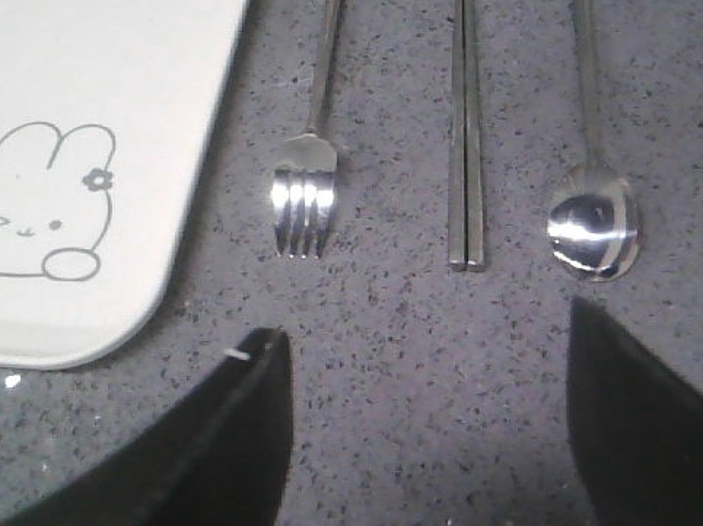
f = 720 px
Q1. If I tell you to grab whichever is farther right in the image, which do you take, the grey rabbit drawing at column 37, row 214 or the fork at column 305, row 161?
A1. The fork.

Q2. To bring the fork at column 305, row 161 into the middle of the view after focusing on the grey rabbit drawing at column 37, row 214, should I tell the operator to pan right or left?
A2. Right.

